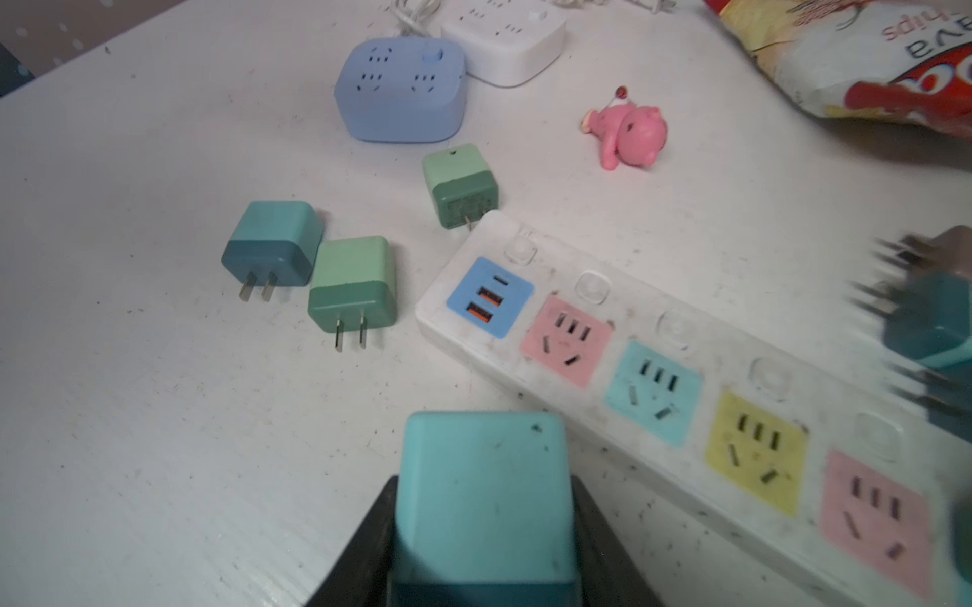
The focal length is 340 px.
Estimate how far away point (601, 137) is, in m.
0.264
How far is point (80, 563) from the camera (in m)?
0.148
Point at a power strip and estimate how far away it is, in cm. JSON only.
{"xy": [805, 466], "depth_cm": 13.4}
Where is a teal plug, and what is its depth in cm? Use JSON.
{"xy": [271, 247], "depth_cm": 19.4}
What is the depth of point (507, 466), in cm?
7.8
